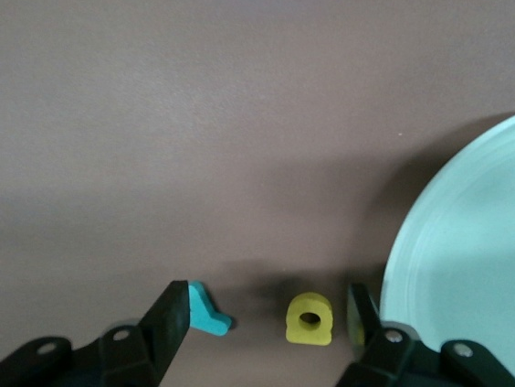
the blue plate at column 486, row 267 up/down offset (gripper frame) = Up 0.9 cm.
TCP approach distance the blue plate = 1.2 cm.
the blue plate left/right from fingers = Right 10.7 cm.
